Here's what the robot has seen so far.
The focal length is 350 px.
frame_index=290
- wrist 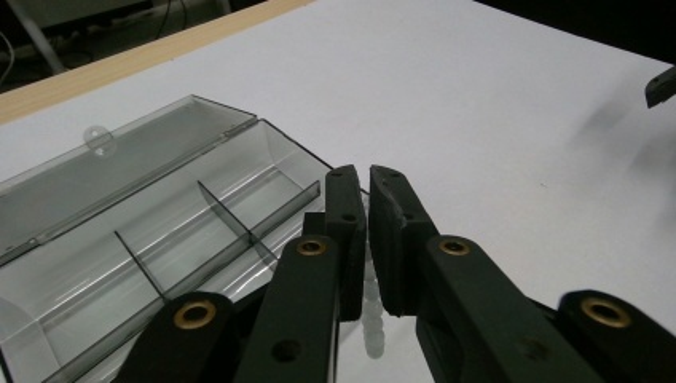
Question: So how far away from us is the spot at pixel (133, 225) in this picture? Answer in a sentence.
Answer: I'd say 225 mm.

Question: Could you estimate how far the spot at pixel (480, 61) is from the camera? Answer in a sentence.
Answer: The depth is 394 mm.

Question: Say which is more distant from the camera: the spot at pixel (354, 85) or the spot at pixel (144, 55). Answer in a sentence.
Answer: That would be the spot at pixel (144, 55).

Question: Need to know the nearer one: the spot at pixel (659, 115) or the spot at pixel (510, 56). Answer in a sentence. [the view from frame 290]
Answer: The spot at pixel (659, 115) is closest.

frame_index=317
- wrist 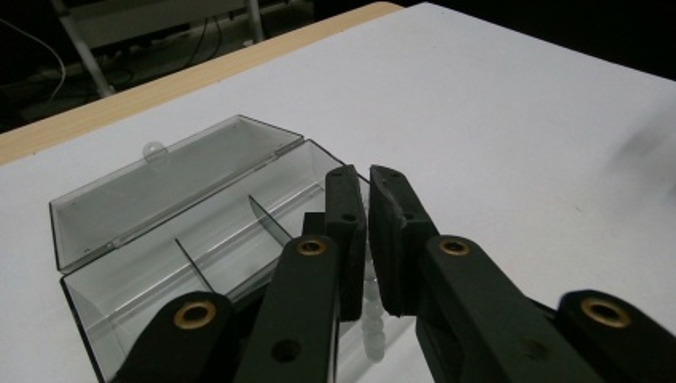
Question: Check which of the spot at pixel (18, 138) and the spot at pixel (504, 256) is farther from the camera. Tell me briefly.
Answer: Farther: the spot at pixel (18, 138)

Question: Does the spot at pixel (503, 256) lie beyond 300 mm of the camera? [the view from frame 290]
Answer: No.

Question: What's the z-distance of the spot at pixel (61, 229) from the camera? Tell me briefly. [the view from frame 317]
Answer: Close to 258 mm.

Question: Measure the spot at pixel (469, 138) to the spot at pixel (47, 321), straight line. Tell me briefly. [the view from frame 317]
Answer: Best guess: 364 mm.

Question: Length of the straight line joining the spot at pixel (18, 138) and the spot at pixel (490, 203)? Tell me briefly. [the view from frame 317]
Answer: Around 493 mm, point to point.

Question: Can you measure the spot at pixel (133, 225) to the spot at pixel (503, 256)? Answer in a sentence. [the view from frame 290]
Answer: That's roughly 245 mm.

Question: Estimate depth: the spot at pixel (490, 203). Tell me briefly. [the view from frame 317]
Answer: Maybe 282 mm.

